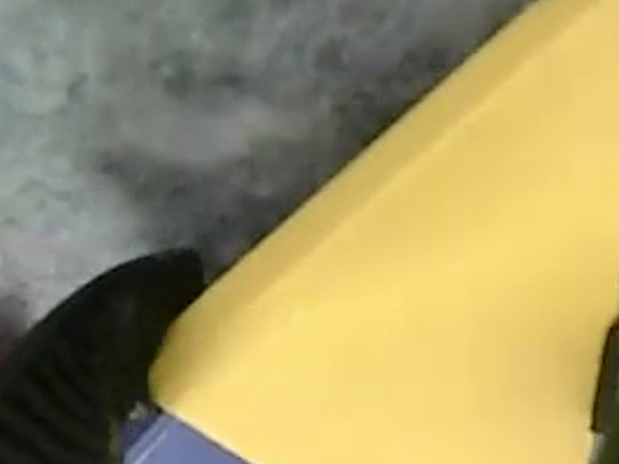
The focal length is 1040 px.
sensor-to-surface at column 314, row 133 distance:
0.101 meters.
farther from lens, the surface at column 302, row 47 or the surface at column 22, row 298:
The surface at column 22, row 298.
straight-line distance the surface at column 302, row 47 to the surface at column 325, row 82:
0.004 meters.
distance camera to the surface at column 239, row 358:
0.105 meters.
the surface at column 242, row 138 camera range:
0.102 meters.
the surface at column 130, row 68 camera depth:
0.097 meters.
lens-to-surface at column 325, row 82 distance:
0.096 meters.
